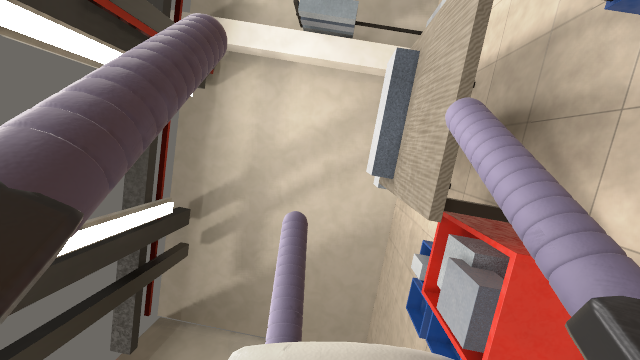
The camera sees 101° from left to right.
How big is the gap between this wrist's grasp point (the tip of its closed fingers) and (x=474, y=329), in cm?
149.6

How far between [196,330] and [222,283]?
1117 millimetres

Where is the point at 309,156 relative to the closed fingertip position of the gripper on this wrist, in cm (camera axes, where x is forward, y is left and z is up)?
(468.0, 19.3, 40.4)

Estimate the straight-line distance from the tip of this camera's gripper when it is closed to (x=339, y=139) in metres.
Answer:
4.682

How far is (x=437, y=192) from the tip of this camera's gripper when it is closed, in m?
1.193

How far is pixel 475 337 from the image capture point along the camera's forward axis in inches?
48.79

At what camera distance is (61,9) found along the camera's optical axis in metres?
2.218

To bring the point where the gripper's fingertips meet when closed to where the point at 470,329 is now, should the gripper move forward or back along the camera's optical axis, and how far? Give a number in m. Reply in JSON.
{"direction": "forward", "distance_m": 1.097}

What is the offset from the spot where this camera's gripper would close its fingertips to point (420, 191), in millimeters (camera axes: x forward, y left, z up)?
(1249, -524, -84)

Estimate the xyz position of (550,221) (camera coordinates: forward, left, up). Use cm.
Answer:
(6.9, -6.0, -1.1)

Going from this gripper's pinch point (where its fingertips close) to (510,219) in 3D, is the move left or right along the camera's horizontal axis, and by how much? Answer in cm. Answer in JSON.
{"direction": "right", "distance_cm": 5.6}

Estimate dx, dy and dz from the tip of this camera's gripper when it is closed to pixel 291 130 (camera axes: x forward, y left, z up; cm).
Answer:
(464.6, 51.7, 87.0)

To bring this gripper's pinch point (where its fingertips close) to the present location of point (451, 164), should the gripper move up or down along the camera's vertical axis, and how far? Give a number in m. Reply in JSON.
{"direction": "up", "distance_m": 0.046}

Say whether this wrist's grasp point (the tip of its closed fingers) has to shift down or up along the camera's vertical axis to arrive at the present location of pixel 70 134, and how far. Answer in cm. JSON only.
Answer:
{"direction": "down", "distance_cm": 1.7}

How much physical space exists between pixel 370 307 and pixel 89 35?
18.135ft

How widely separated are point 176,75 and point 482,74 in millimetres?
3097

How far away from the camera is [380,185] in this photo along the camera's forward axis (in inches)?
102.80

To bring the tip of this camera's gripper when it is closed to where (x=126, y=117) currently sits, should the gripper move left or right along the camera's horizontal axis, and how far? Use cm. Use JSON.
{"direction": "left", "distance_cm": 3.9}

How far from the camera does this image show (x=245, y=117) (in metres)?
4.806

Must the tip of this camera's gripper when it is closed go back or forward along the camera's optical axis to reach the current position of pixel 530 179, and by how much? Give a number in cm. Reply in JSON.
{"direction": "back", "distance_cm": 6.0}
